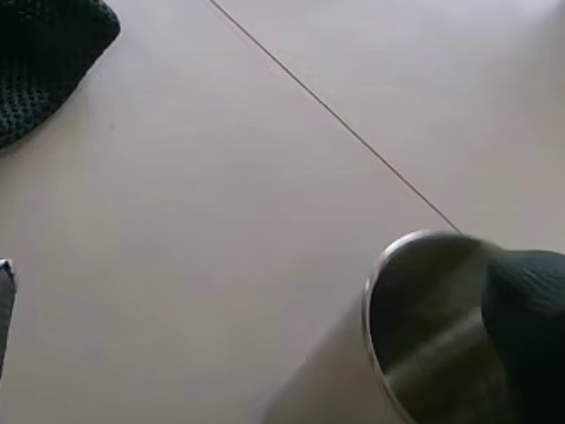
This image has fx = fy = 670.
(1) Give the depth of point (553, 272) relative to the camera.
Solution: 3.5 inches
(2) Point to a metal cup, then give the depth in inches. It may not be in the frame, in which case answer not visible.
Solution: (384, 384), 5.5 inches
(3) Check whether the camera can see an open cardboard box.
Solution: no
